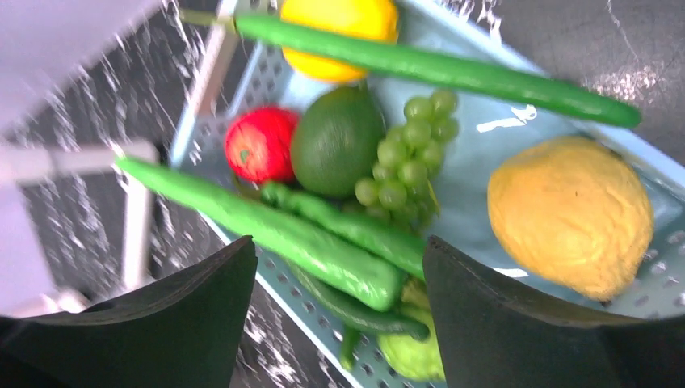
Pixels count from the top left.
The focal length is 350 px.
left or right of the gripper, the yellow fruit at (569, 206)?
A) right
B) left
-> A)
